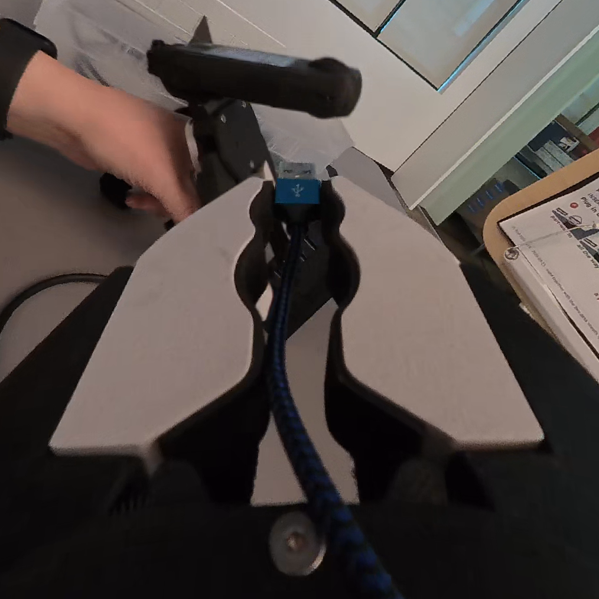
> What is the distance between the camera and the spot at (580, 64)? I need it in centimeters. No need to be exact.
301 centimeters
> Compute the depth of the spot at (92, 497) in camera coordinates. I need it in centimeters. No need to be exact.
6 centimeters
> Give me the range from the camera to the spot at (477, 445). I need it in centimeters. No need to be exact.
7 centimeters
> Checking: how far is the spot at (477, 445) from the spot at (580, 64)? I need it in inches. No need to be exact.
153 inches
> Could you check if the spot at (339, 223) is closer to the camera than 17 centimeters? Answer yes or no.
Yes
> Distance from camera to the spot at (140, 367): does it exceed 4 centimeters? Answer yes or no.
Yes
